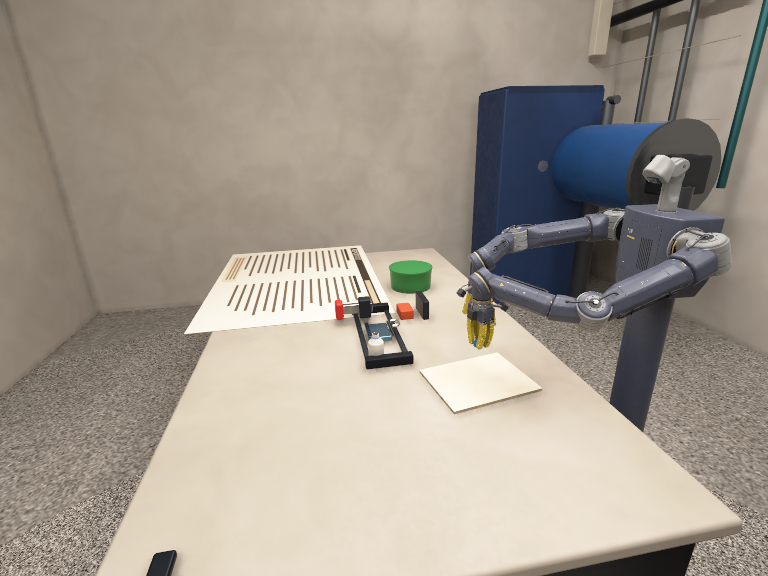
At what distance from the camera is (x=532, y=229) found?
173.1 centimetres

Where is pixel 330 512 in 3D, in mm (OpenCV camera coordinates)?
(-135, 564, 1028)

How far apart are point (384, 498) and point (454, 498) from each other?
18.1cm

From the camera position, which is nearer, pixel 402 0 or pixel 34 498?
pixel 34 498

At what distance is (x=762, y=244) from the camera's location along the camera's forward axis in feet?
10.089

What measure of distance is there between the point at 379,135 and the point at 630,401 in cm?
332.8

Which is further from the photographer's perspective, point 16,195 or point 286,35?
point 286,35

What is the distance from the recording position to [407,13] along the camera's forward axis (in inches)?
150.16

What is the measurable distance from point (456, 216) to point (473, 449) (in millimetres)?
3638

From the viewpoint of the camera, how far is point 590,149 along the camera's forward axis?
3308mm

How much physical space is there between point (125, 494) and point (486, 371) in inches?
75.13

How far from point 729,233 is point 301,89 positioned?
3898mm

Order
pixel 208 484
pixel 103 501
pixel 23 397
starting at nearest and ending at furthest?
1. pixel 208 484
2. pixel 103 501
3. pixel 23 397

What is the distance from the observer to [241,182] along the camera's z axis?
4.063m

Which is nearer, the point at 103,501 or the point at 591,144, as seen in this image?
the point at 103,501

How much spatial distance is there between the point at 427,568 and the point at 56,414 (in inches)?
113.75

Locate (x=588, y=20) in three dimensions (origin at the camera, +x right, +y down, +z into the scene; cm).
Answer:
(205.8, -269.1, 411.6)

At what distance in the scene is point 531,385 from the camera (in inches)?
58.86

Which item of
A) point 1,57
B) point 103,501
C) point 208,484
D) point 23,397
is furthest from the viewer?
point 1,57

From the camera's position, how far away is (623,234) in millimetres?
1646

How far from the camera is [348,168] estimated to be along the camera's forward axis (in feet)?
13.770

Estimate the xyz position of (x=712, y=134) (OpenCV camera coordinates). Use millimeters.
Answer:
(2283, -1067, 2843)

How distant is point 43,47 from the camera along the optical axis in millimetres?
3429
